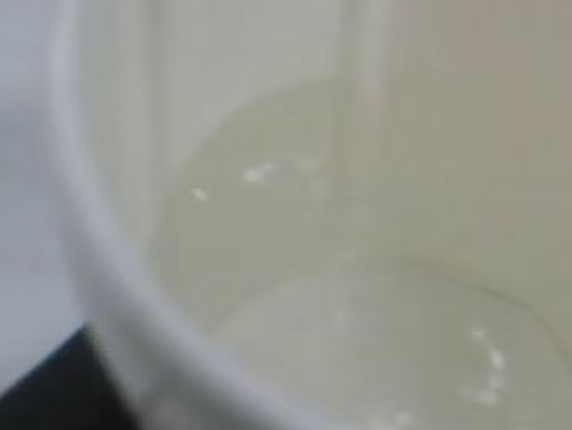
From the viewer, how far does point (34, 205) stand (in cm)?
23.8

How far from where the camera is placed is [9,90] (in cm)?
26.6

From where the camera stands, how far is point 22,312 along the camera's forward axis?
21.5 centimetres

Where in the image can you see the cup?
[501, 151]

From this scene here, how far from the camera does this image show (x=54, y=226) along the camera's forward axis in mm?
233
